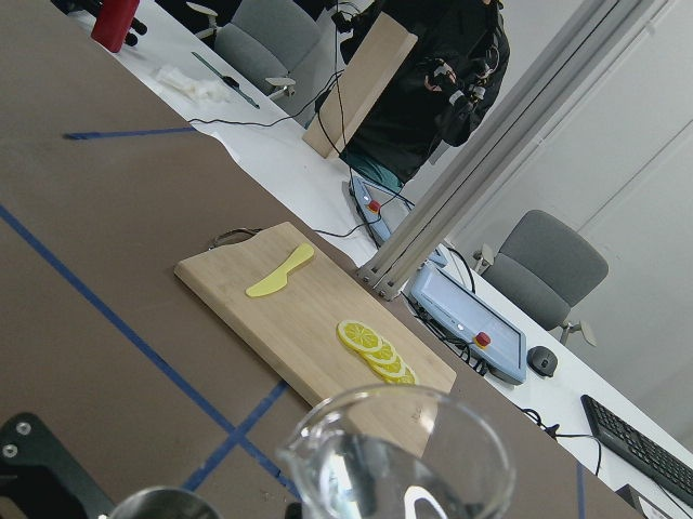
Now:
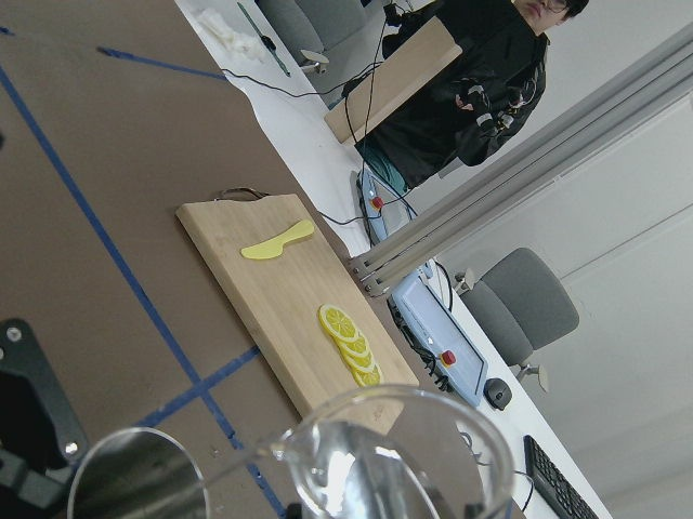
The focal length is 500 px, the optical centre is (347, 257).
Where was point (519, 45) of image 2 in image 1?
[470, 17]
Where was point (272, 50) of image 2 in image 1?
[236, 87]
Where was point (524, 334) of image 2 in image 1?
[557, 294]
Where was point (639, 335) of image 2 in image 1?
[673, 265]
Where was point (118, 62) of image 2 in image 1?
[86, 143]
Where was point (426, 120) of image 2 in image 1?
[402, 113]
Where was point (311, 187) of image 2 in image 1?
[305, 209]
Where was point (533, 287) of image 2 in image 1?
[553, 245]
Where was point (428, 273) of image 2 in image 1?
[441, 260]
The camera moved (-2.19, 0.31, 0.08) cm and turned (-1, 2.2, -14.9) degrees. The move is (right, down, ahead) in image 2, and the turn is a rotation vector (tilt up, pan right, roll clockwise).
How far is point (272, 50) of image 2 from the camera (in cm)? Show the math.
Same point in image 1: (236, 87)
Lens distortion: small
Without the rotation = (236, 87) rotated by (1, -2.2, 14.9) degrees = (265, 50)
Disparity in x = 265 - 272 = -7 px, too small to triangulate
Depth by eye: about 140.4 cm
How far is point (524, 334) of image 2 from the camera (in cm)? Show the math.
Same point in image 1: (557, 294)
Lens distortion: small
Without the rotation = (557, 294) rotated by (1, -2.2, 14.9) degrees = (519, 334)
Disparity in x = 519 - 524 = -5 px, too small to triangulate
Depth by eye: about 223.7 cm
